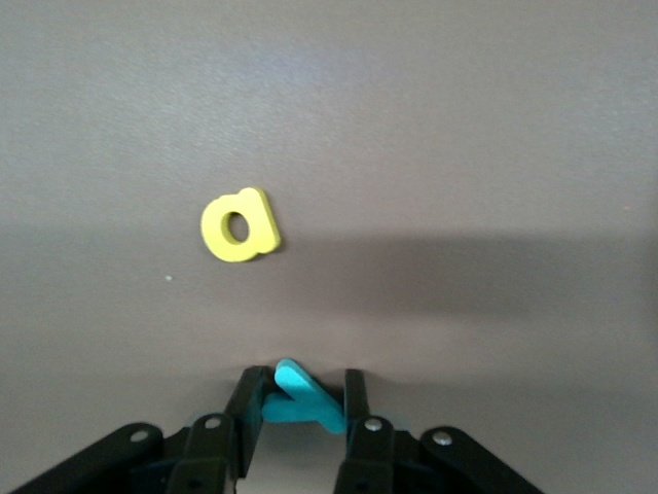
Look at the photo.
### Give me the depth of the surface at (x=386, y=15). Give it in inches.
Approx. 5 in

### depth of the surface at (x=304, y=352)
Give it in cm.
Approx. 16 cm

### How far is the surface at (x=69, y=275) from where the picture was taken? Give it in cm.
Approx. 16 cm

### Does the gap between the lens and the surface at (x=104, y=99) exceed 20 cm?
No

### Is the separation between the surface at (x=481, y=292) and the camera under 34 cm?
Yes

